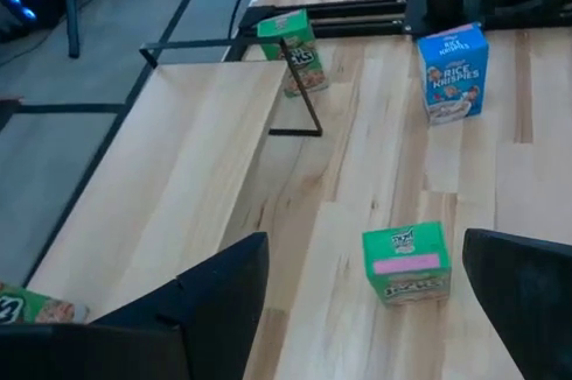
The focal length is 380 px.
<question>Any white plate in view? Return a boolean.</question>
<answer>False</answer>
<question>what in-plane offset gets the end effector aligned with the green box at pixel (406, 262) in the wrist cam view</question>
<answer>5.4 cm right / 11.9 cm down</answer>
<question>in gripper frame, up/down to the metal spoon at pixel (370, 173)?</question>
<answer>Not found</answer>
